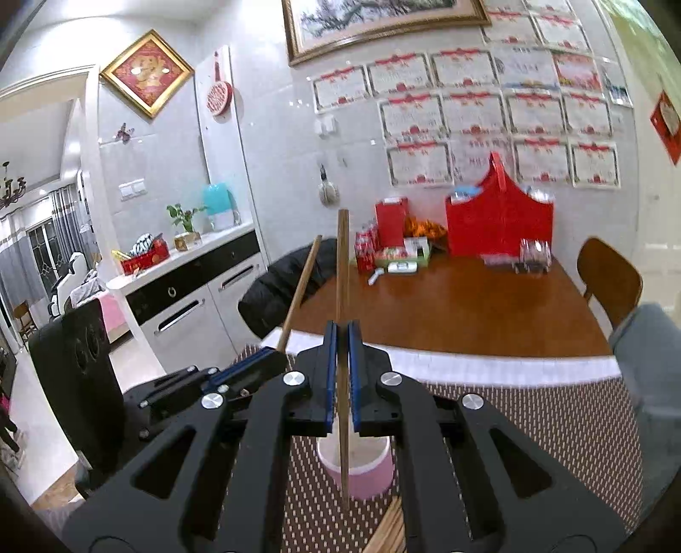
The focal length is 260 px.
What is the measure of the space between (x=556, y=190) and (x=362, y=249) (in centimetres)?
83.7

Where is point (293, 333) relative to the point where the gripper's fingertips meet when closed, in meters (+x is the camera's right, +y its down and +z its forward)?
(-0.122, 0.136, 0.492)

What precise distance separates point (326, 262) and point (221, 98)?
113.8 cm

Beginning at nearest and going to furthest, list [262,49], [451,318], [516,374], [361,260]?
[516,374] < [451,318] < [361,260] < [262,49]

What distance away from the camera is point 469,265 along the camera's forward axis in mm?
809

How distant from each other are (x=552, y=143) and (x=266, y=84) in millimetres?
1376

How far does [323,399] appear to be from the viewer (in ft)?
0.243

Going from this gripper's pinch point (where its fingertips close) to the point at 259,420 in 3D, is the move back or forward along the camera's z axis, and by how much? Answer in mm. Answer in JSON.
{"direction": "back", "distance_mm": 70}

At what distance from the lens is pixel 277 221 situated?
1422mm

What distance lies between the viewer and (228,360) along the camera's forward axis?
1277 millimetres

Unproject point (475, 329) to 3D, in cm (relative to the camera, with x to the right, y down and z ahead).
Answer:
(29.0, 14.5, 50.6)

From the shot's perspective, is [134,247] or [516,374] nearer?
[516,374]

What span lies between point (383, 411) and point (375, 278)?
30.95 inches

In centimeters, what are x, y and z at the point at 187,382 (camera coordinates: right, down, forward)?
(-10.3, 8.0, 13.9)

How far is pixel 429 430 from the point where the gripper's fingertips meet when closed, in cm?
7.7

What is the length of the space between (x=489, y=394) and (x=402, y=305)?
354 millimetres

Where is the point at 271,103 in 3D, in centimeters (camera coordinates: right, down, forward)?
(-36.5, -83.0, 114.5)

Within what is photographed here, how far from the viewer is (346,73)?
945mm

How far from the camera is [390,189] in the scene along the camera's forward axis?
3.570ft

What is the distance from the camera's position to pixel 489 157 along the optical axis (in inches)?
33.56

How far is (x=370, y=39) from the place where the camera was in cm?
82.0

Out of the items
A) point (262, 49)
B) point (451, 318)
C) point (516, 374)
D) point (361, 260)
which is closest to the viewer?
point (516, 374)

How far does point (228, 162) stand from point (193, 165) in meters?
0.251

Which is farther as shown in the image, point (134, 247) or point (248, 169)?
point (248, 169)

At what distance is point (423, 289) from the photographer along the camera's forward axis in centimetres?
72.3

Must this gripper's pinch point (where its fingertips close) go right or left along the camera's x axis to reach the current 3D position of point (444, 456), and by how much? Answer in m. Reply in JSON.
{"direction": "right", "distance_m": 0.023}
